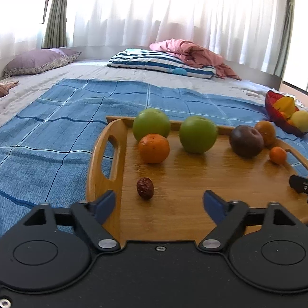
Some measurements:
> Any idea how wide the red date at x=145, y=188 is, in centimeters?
approximately 1.8 cm
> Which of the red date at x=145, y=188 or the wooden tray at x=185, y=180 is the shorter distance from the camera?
the red date
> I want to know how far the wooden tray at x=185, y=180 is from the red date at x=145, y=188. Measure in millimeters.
approximately 63 mm
